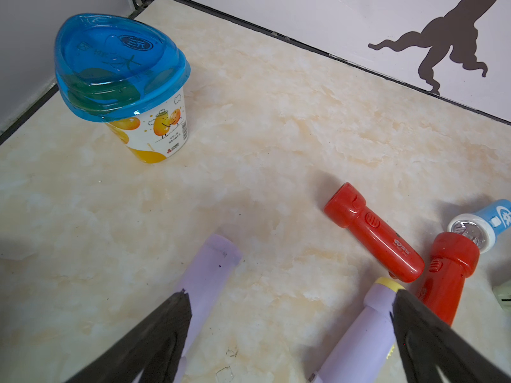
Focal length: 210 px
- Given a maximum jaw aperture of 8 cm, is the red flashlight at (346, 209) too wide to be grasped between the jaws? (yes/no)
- No.
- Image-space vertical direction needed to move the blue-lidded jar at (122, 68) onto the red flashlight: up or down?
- Down.
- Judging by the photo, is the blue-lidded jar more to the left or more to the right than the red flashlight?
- Left.
